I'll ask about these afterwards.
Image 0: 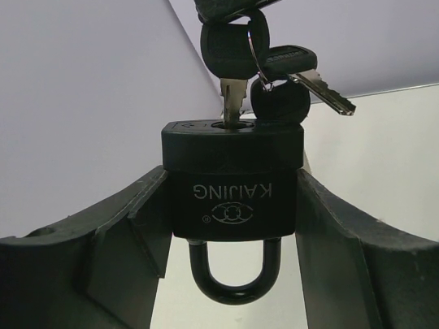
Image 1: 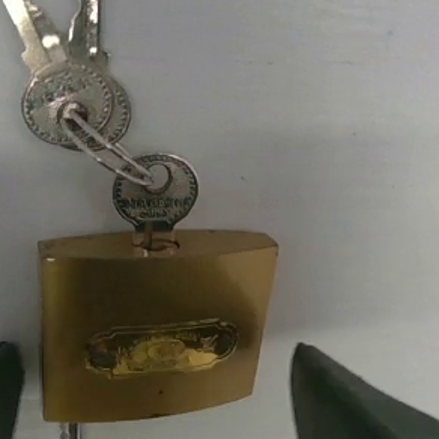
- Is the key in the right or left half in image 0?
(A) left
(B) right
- (B) right
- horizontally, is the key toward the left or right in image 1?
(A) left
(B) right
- (A) left
